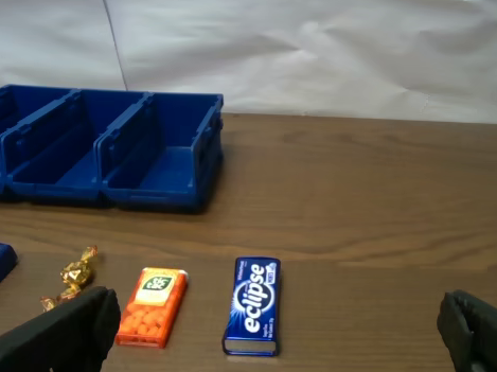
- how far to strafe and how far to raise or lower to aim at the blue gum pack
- left by 0.024 metres, down by 0.130 metres
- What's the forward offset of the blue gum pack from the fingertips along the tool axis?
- 0.112 metres
